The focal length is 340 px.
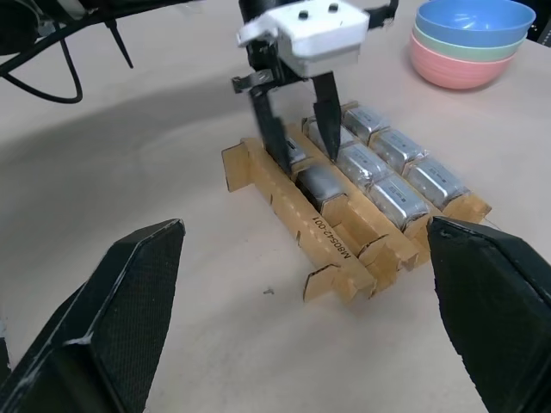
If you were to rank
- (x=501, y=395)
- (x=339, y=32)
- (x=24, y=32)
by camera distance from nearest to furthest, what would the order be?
(x=501, y=395)
(x=339, y=32)
(x=24, y=32)

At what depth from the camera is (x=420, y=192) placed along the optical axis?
0.978 ft

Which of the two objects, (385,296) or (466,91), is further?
(466,91)

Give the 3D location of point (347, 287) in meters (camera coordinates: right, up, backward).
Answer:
(0.055, -0.060, -0.243)

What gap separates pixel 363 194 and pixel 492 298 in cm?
22.6

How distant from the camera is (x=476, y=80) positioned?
1.322 feet

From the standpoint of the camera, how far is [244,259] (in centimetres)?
29.1

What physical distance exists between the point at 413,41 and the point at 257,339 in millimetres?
417

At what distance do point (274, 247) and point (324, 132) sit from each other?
0.356ft

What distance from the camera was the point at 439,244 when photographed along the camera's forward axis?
3.62 inches

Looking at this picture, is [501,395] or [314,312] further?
[314,312]

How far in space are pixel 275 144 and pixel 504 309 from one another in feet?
0.759

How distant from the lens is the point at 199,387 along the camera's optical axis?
0.228 meters

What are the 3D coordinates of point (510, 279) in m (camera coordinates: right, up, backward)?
(0.046, -0.014, -0.064)

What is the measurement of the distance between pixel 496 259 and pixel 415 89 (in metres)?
0.455

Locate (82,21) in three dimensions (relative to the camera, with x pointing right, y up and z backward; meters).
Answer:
(-0.139, 0.135, -0.250)

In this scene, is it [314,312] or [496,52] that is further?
[496,52]

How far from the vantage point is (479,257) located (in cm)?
7.3

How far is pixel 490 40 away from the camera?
1.212ft

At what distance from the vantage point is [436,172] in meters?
0.291

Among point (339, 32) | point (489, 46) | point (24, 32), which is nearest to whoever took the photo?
point (339, 32)

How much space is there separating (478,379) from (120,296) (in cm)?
7.6

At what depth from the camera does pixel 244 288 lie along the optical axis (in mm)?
273
